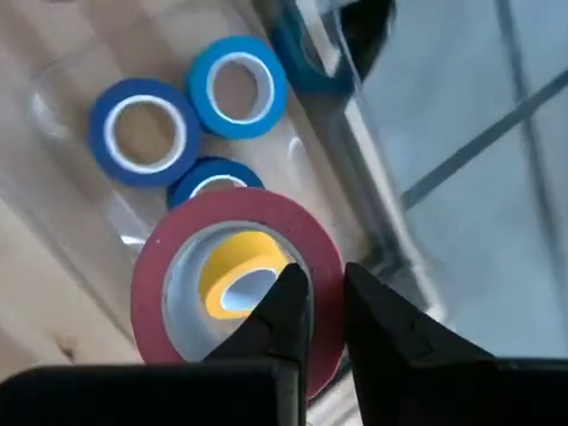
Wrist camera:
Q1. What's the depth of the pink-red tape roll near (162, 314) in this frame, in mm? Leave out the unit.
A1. 97

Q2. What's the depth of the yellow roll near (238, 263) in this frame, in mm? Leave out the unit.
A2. 228

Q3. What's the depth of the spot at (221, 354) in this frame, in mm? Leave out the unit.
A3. 61

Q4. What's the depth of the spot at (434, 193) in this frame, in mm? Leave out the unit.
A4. 387

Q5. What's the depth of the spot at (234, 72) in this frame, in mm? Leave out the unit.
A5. 245

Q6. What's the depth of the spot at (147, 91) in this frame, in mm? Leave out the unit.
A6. 215

